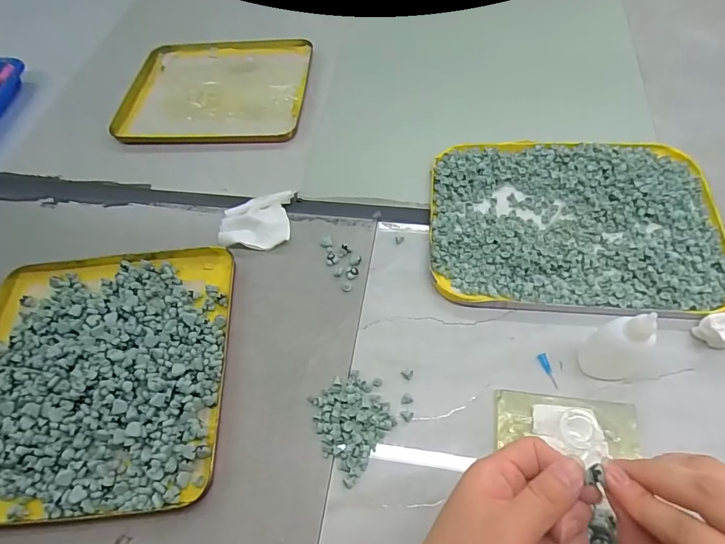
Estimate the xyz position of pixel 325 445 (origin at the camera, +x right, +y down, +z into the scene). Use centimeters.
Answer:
(-3.0, 14.0, 35.1)

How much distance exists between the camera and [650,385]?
0.352 m

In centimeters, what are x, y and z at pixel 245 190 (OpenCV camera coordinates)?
(-13.9, -9.7, 51.9)

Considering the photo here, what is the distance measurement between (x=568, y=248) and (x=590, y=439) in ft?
0.592

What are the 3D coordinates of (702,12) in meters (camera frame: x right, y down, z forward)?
(0.479, -0.365, 0.604)

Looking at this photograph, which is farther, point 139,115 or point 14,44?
point 14,44

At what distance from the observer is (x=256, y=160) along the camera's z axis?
51.3 centimetres

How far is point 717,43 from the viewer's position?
1.847 feet

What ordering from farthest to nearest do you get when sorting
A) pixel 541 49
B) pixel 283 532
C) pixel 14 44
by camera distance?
pixel 14 44, pixel 541 49, pixel 283 532

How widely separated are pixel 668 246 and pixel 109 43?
2.672ft

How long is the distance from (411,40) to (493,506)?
566 millimetres

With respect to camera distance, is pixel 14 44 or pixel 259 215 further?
pixel 14 44

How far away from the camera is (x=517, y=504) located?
0.721 feet

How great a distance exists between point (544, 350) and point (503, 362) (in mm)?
38

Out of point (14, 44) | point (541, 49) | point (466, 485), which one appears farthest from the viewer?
point (14, 44)

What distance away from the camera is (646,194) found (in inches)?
17.00

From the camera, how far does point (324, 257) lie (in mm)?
447

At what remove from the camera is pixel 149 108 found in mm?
597

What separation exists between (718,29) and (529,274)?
493 millimetres

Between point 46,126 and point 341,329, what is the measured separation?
18.58 inches

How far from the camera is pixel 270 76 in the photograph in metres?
0.612

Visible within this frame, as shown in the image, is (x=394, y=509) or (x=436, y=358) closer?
(x=394, y=509)

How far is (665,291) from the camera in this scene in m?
0.382
